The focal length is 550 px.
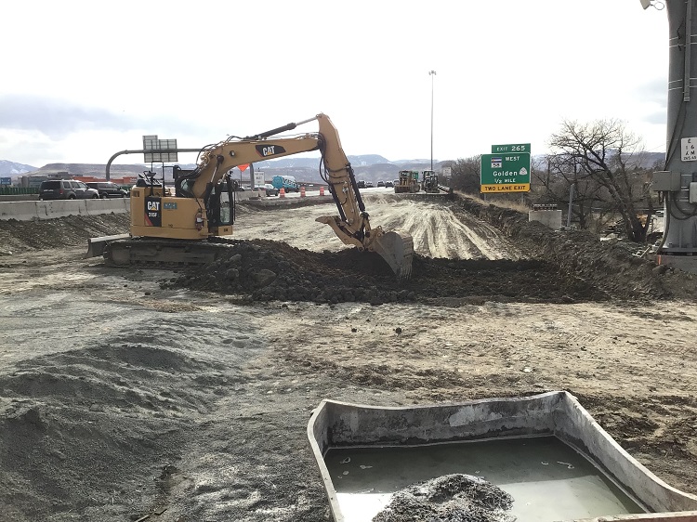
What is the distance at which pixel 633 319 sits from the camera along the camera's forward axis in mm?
10070

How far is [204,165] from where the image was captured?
15664 millimetres

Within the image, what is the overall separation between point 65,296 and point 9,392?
713 centimetres

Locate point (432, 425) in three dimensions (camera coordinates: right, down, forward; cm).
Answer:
(90, 177, 588)

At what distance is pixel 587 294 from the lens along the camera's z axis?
12.4 metres

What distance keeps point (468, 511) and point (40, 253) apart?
20.0 meters

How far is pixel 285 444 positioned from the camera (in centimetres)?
527

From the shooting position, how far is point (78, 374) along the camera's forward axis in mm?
5836

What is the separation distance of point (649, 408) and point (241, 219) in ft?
101

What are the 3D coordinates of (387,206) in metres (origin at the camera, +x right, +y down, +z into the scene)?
(3.22, -4.43, 44.69)

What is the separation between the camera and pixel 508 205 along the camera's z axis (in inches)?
1363

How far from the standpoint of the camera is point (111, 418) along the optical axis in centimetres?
528

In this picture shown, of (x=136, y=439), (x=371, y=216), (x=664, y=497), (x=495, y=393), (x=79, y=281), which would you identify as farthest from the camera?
(x=371, y=216)

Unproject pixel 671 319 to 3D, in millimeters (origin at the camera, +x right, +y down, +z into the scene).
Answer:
(5916, 1064, 10055)

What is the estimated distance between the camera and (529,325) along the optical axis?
32.3 ft

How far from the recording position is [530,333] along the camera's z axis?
9289 millimetres

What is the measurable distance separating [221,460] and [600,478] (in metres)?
3.57

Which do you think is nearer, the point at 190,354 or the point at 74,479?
the point at 74,479

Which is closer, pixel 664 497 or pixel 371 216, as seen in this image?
pixel 664 497

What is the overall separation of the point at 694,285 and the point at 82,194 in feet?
111

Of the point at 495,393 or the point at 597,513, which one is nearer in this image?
the point at 597,513

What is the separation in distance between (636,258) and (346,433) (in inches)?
418

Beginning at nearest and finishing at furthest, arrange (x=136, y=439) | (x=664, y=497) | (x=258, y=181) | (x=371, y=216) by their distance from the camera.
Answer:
1. (x=664, y=497)
2. (x=136, y=439)
3. (x=371, y=216)
4. (x=258, y=181)
